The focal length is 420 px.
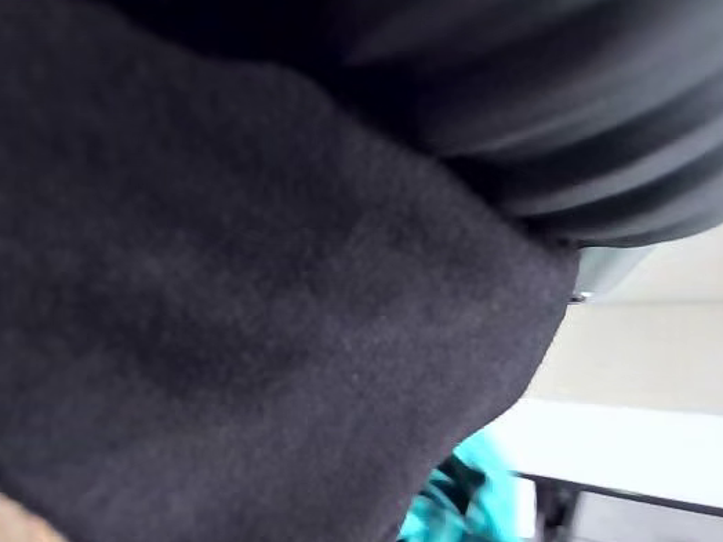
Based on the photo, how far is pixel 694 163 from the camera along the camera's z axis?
63 mm

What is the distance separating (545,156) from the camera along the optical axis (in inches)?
2.54

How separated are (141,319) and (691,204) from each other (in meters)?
0.089

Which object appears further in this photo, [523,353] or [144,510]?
[523,353]

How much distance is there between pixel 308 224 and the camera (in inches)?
2.66

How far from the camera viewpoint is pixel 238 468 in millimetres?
62

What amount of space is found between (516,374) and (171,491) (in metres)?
0.064

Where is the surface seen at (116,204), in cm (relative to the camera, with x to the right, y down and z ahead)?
(-3.3, -0.9, 5.7)

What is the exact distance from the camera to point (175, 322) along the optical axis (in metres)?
0.061

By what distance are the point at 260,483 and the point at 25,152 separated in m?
0.054

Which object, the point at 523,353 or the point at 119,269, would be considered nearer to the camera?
the point at 119,269

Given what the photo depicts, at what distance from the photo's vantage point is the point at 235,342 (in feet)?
0.207

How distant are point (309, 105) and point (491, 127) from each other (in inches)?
1.04

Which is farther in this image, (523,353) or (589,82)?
(523,353)

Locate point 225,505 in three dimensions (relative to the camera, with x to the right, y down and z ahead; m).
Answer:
(-0.021, 0.036, 0.061)

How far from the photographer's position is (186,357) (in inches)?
2.43

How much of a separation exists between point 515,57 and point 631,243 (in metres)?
0.044

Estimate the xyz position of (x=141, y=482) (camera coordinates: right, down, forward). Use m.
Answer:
(-0.033, 0.031, 0.060)

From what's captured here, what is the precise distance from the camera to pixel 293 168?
0.065 metres

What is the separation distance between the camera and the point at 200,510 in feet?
0.202
